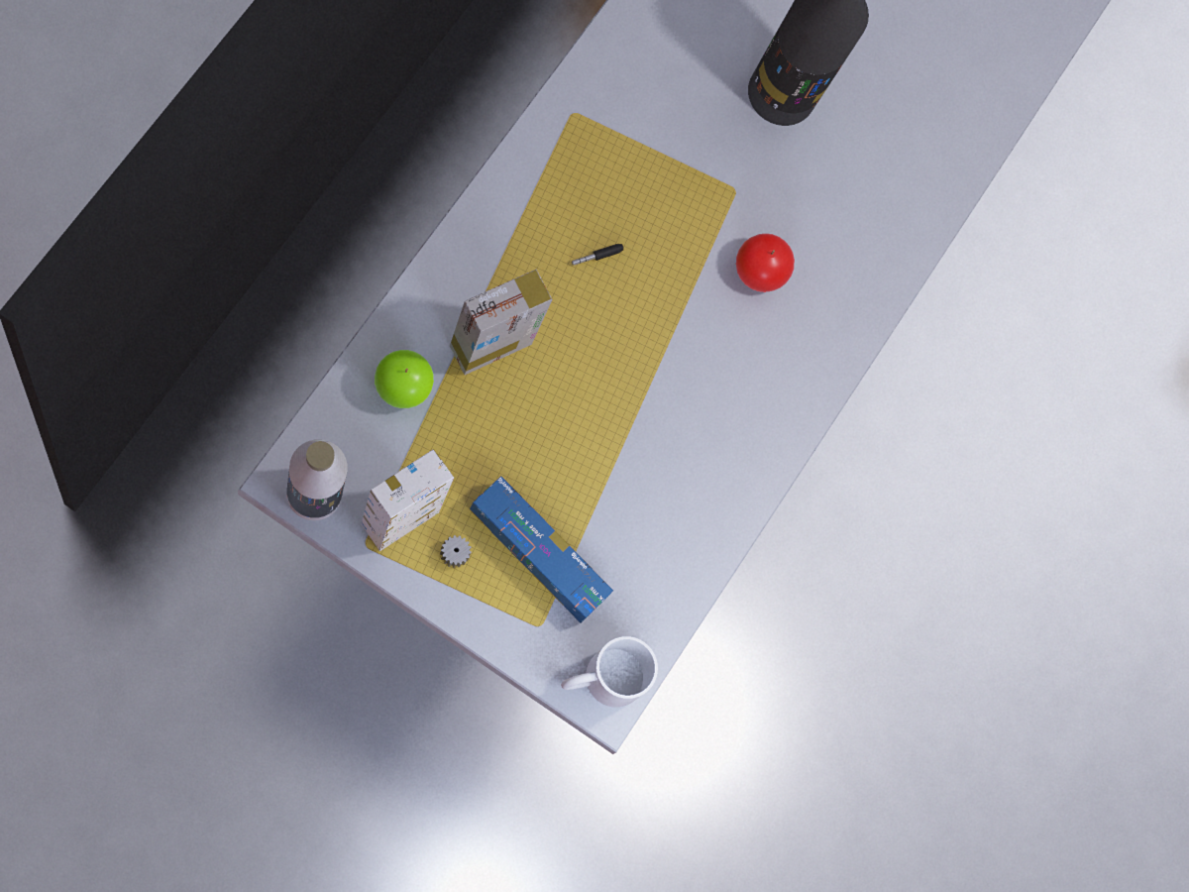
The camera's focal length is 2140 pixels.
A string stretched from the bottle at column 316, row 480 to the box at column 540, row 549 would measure 29 centimetres.
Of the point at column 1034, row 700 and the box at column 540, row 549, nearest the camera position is the box at column 540, row 549.
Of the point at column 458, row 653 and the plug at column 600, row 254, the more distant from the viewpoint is the point at column 458, row 653.
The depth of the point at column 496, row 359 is 252 centimetres.
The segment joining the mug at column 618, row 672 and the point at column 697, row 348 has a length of 41 centimetres.
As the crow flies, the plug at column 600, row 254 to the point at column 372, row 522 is 45 centimetres.
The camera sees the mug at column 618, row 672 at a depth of 246 centimetres.
